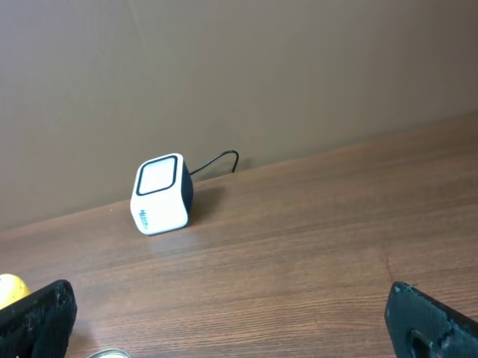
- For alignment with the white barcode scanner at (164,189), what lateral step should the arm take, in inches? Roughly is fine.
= left: 4
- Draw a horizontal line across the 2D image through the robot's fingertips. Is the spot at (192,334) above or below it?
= Below.
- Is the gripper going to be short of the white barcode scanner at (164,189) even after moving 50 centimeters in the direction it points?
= Nope.
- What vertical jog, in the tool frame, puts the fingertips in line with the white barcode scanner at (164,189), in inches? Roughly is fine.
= down: 6
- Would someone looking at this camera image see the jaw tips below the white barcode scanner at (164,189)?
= Yep.
